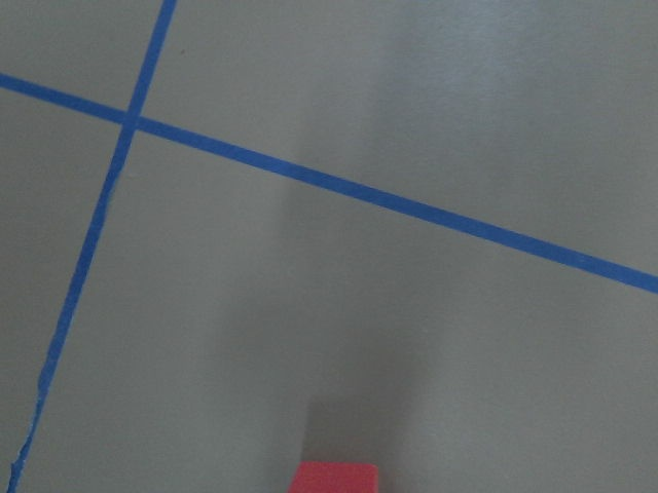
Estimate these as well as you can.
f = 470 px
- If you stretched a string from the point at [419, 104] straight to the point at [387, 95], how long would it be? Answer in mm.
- ~24 millimeters
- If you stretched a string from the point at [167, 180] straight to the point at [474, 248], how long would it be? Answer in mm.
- ~221 millimeters
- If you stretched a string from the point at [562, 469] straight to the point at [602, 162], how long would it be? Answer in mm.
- ~204 millimeters
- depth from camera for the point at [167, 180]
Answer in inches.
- ~13.5 inches
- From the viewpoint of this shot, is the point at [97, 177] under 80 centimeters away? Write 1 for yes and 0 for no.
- 1
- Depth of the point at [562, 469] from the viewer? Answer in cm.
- ~31.0 centimeters
